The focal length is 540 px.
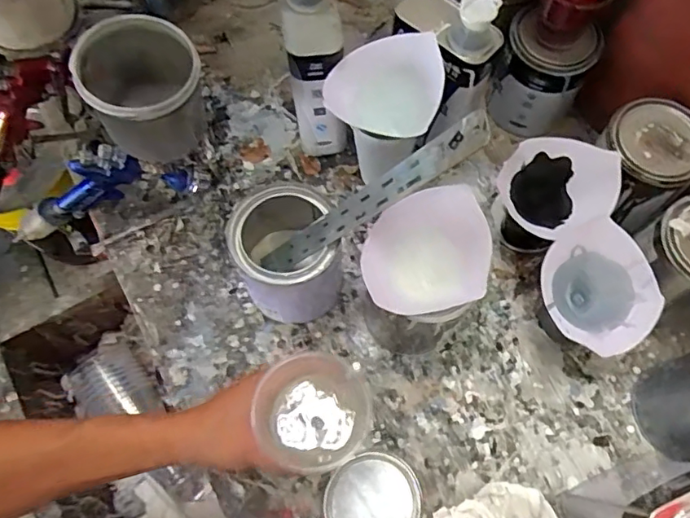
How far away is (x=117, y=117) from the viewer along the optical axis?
433 millimetres

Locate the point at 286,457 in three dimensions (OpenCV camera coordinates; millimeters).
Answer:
(-44, 149, 412)

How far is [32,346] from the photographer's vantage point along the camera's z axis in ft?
2.355

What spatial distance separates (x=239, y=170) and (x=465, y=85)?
29.0 centimetres

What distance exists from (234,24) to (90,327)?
1.520 ft

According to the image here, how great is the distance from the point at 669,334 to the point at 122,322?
0.715 meters

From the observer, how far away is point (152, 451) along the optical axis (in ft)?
1.374

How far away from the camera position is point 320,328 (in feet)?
1.988

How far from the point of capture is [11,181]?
3.776ft

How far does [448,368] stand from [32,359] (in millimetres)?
533

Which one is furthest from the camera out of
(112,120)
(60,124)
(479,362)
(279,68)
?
(279,68)

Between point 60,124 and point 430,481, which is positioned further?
point 60,124

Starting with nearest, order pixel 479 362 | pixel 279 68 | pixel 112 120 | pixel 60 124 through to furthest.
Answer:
pixel 112 120 → pixel 479 362 → pixel 60 124 → pixel 279 68

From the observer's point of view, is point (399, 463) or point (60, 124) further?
point (60, 124)

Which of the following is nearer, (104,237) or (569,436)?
(569,436)

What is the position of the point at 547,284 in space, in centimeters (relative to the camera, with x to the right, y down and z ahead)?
(19.6, 2.5, 51.5)

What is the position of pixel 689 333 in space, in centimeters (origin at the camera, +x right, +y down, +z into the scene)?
(39.6, 8.6, 60.2)

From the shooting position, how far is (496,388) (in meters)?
0.584

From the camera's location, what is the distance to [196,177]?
0.625 meters

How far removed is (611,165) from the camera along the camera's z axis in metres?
0.545

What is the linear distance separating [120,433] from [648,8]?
2.130 ft

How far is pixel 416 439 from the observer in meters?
0.562

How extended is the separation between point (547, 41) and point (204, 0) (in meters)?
0.462
